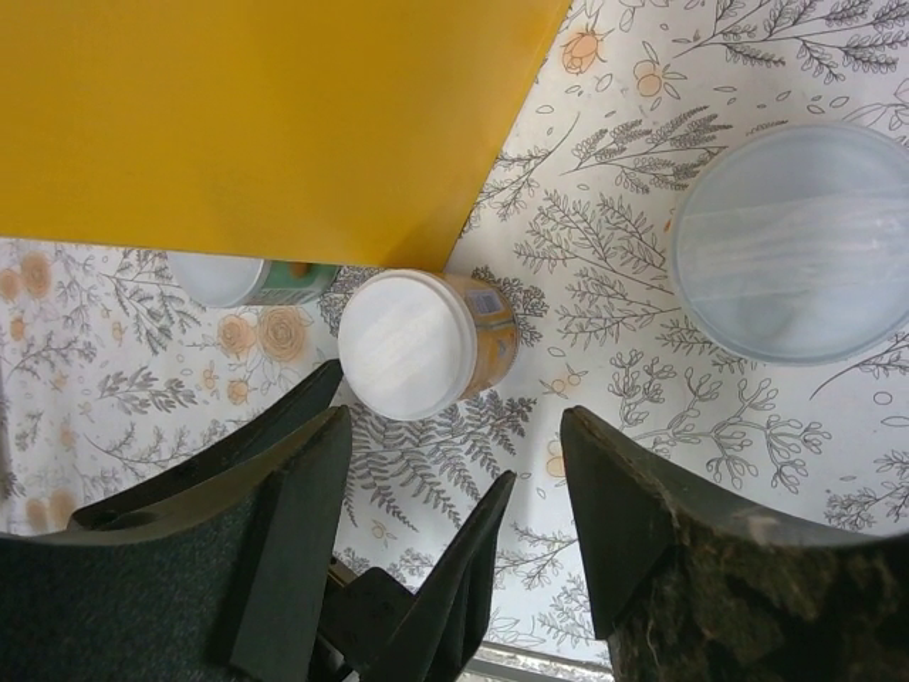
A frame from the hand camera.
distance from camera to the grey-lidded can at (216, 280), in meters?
0.287 m.
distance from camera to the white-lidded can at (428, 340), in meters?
0.234 m.
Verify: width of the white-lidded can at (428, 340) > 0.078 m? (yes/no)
No.
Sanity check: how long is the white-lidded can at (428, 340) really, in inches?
3.5 in.
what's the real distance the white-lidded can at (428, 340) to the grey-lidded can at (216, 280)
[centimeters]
12.8 cm.
